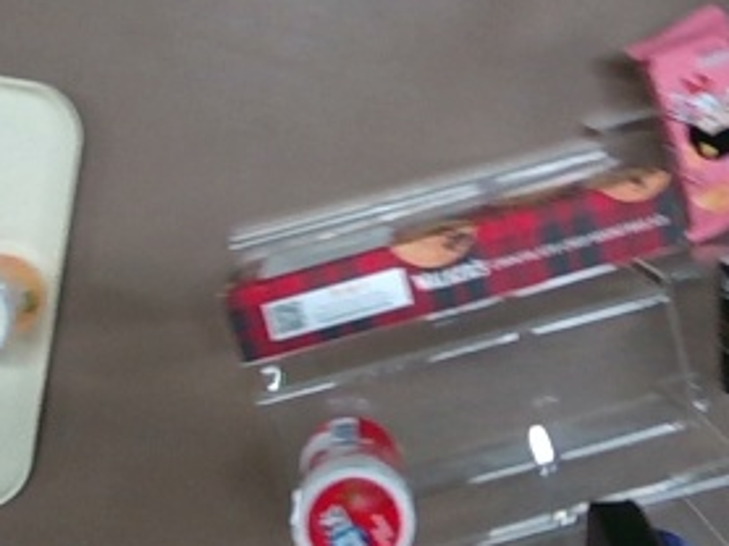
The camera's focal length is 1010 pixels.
**Question:** Let me know the depth of the spot at (40, 224). [cm]
**Answer:** 62.3cm.

**Question:** distance the spot at (436, 187) and the spot at (40, 224)
[cm]
**Answer:** Around 24.5cm.

**Question:** Distance between the spot at (19, 98) and the spot at (444, 135) please
[cm]
**Answer:** Around 26.2cm.

**Question:** How far away from the viewer does the spot at (444, 135) sit in cm?
**Answer:** The spot at (444, 135) sits about 62.2cm away.

**Question:** Tell me the distance from the viewpoint to the spot at (19, 98). [cm]
**Answer:** The spot at (19, 98) sits about 61.2cm away.

**Question:** Please report the distance between the lens and the spot at (436, 187). [cm]
**Answer:** Somewhere near 62.4cm.

**Question:** how far away is the spot at (449, 473) from the camera in this shot
[cm]
**Answer:** Depth: 64.3cm.

**Question:** So how far away from us is the spot at (481, 213) in this picture in cm?
**Answer:** Depth: 54.3cm.

